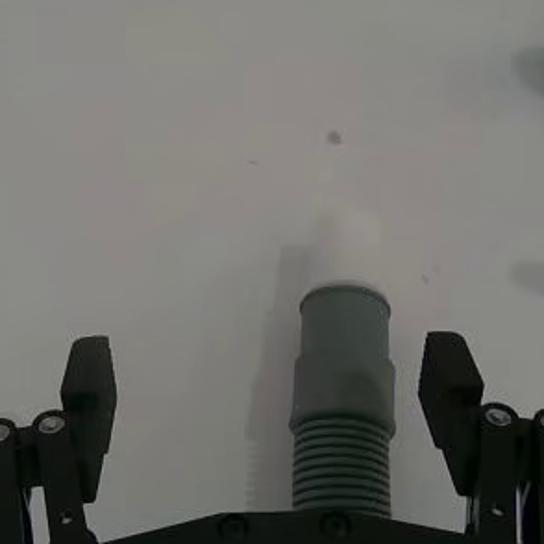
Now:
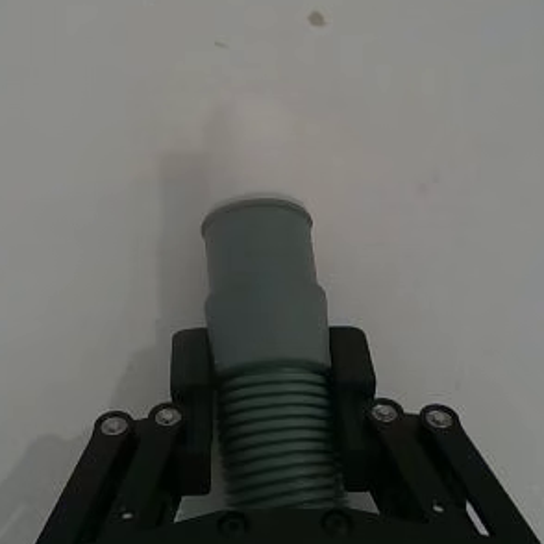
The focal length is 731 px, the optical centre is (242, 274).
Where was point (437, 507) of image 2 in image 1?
on the gripper
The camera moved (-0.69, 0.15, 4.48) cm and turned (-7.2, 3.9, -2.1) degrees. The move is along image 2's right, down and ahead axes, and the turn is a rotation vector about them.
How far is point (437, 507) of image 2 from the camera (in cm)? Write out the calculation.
Match in image 1: it moves with the camera, so can't triangulate
Depth by eye ≈ 12.7 cm
